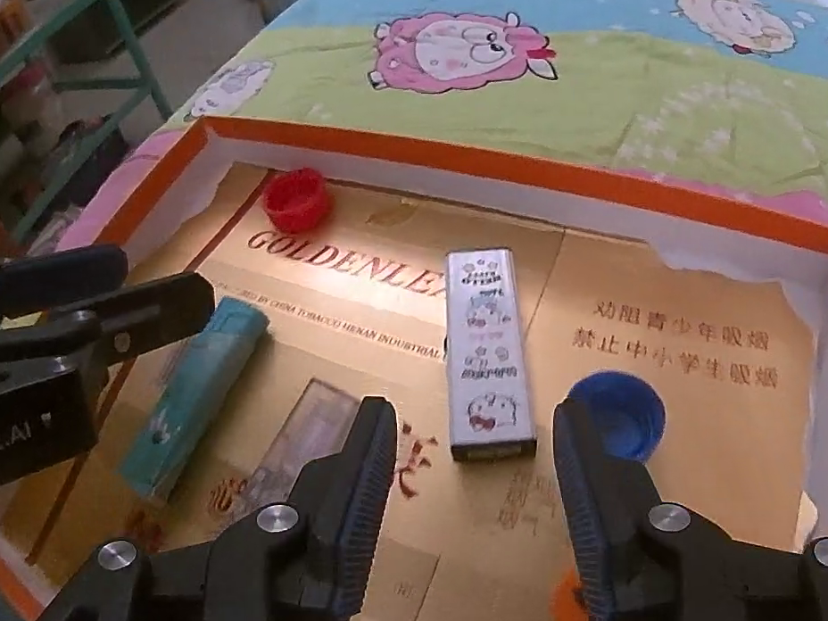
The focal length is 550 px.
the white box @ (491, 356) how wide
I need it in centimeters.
~2.4 centimeters
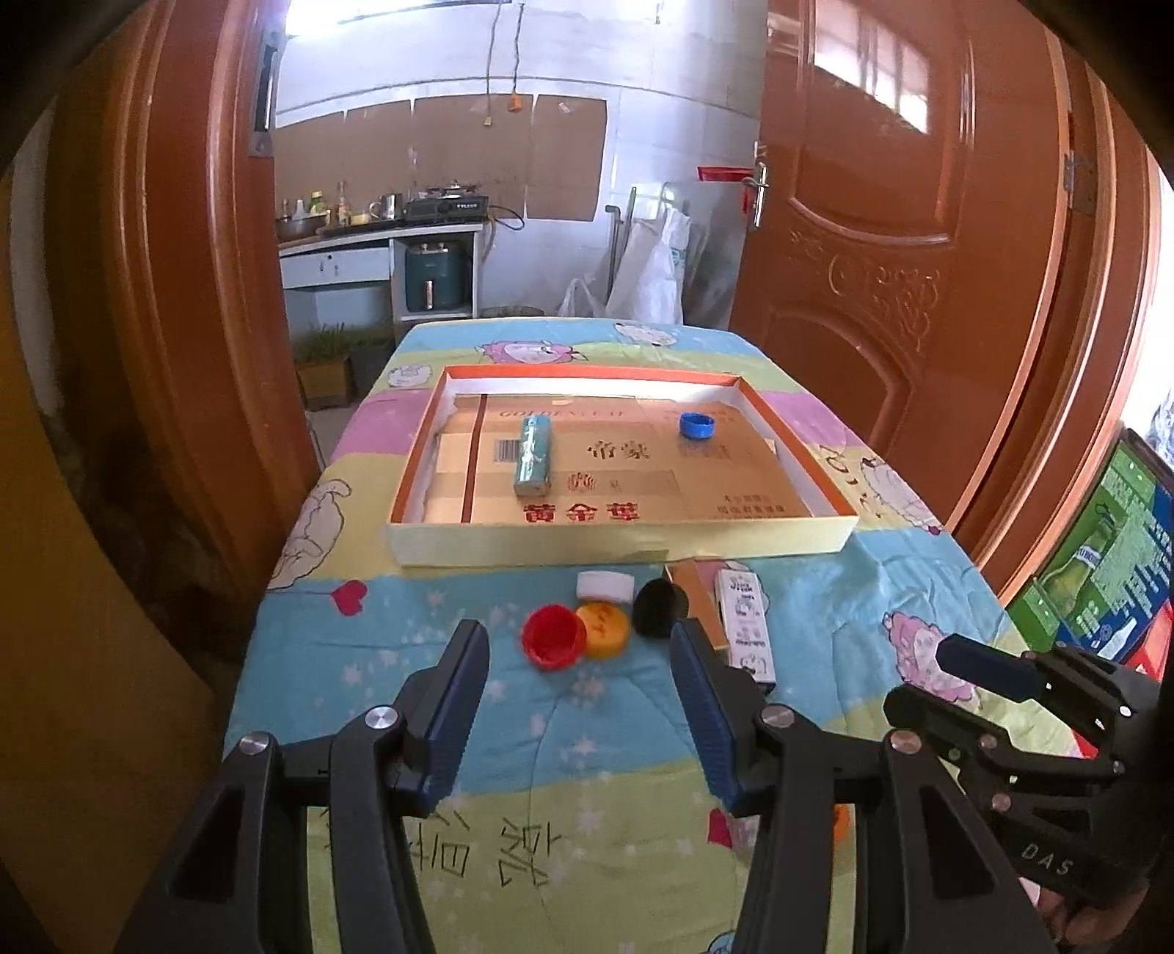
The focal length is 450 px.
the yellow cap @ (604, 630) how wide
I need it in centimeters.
~2.3 centimeters
